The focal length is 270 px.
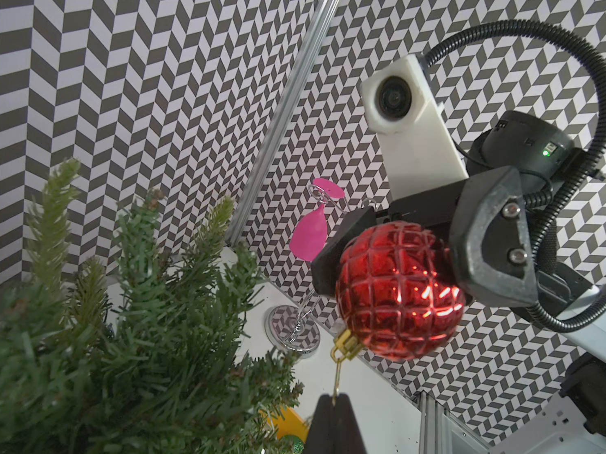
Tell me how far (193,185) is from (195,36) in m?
0.28

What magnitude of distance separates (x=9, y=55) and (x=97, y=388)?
0.37m

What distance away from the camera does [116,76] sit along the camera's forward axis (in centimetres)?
39.8

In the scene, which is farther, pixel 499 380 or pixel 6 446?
pixel 499 380

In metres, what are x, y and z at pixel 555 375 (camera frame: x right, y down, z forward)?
(0.586, 0.324, 0.595)

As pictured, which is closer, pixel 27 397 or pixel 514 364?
pixel 27 397

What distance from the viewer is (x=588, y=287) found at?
229mm

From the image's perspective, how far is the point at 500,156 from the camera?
203 millimetres

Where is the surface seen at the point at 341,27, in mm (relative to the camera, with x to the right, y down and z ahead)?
(92, -435, 666)

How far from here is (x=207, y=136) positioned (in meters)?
0.59

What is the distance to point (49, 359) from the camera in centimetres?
10.4

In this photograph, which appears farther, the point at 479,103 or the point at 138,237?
the point at 479,103

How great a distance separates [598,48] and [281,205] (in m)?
0.72

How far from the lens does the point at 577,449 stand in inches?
12.42

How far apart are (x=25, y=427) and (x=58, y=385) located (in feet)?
0.05

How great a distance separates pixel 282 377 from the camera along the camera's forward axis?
0.11 meters

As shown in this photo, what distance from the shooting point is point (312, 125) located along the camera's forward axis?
2.397ft
